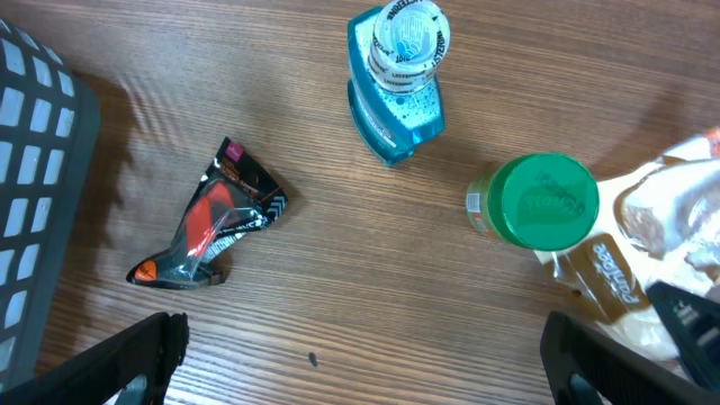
With x increasing to the right across the image, is the x-coordinate of the green-lidded jar less than that of the blue bottle @ <398, 34>?
(A) no
(B) yes
(A) no
Suppose this photo were printed on window glass so it reads correctly from indoors. Seen from indoors, is the green-lidded jar to the left or right of the blue bottle @ <398, 34>?
(A) right
(B) left
(A) right
Suppose someone stood far beyond both objects, looking straight back toward the camera. Which would be nearer to them, the green-lidded jar or the blue bottle @ <398, 34>?
(A) the blue bottle
(B) the green-lidded jar
(B) the green-lidded jar
